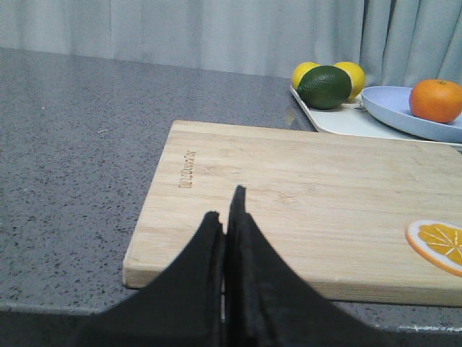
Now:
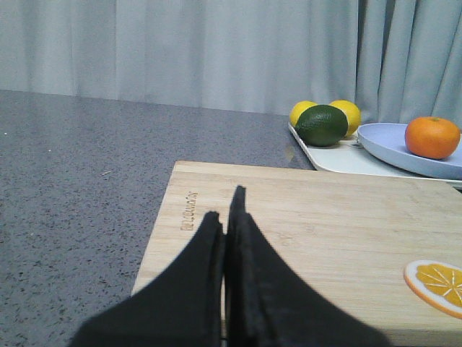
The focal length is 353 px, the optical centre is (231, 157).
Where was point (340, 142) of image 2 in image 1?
[342, 105]
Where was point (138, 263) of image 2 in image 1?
[136, 219]
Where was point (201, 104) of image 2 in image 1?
[200, 65]
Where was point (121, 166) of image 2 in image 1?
[117, 125]
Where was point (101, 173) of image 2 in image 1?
[97, 132]
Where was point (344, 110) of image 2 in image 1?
[348, 71]
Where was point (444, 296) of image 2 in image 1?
[446, 255]
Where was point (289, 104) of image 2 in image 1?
[291, 65]
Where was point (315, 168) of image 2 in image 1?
[317, 130]
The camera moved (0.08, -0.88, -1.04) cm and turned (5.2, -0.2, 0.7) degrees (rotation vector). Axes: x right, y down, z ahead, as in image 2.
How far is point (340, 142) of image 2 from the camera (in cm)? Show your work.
Same point in image 1: (342, 105)
Lens distortion: small
With the camera's turn undone = (342, 105) rotated by (-5.2, 0.2, -0.7) degrees = (342, 136)
Shift in y = 136 − 142 = -6 px, too small to triangulate
Estimated depth ≈ 61.2 cm
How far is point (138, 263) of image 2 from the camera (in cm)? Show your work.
Same point in image 1: (136, 219)
Lens distortion: small
With the camera's turn undone = (136, 219) rotated by (-5.2, 0.2, -0.7) degrees = (136, 254)
Shift in y = 254 − 263 = -9 px, too small to triangulate
Estimated depth ≈ 26.1 cm
